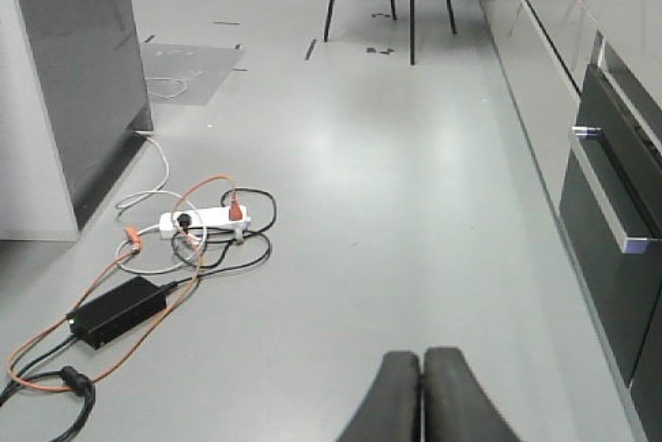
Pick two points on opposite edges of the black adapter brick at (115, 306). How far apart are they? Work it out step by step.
True size ≈ 9.5 cm
Edges: (107, 292), (128, 329)
Apparent size = √((128 − 107)² + (329 − 292)²) = 43 px
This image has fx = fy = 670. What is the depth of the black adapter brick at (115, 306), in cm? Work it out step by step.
Distance from the camera = focal length × true size ÷ apparent size = 670 × 9.5 ÷ 43 = 148.0 cm
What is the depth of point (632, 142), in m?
1.206
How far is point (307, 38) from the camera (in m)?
3.092
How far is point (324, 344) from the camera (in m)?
1.417
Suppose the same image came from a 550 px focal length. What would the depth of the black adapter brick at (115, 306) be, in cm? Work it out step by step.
Distance from the camera = focal length × true size ÷ apparent size = 550 × 9.5 ÷ 43 = 121.5 cm
